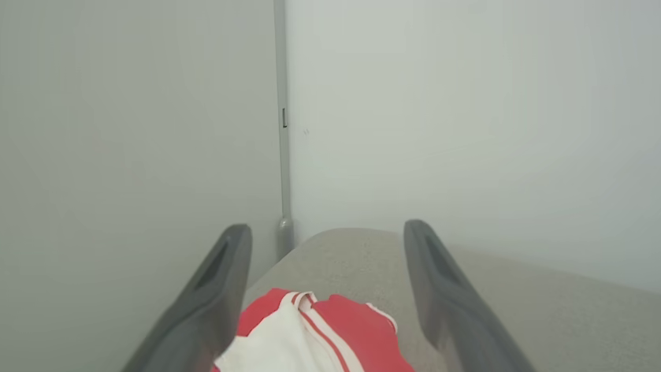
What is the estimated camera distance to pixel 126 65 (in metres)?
0.451

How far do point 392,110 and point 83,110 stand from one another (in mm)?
444

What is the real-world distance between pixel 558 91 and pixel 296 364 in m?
0.513

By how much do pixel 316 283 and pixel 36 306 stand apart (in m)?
0.296

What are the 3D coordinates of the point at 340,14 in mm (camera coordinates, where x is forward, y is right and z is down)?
(652, 17, -282)

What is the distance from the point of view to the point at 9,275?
37.8 cm

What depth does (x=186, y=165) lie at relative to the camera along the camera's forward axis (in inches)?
21.99

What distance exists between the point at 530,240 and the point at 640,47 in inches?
12.27

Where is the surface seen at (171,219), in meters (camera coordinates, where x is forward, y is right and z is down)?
(0.552, -0.224, 0.048)

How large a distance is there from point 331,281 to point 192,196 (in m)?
0.267

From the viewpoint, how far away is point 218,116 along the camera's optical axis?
23.55 inches

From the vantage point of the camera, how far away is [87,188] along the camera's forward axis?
0.436m

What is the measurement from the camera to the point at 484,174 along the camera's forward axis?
62.4 cm

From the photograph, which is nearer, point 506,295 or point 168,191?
point 506,295

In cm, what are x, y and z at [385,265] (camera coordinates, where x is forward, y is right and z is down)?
(46.0, 6.6, 9.6)

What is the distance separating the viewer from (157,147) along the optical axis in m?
0.510

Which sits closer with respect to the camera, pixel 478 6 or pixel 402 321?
pixel 402 321

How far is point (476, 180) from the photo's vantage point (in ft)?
2.075

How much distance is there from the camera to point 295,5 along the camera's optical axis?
683 mm

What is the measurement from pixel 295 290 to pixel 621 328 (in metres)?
0.331

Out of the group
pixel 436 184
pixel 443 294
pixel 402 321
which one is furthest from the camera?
pixel 436 184

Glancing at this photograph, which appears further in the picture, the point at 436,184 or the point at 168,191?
the point at 436,184

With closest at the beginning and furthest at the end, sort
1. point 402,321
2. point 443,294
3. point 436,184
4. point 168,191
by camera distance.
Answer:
point 443,294 < point 402,321 < point 168,191 < point 436,184
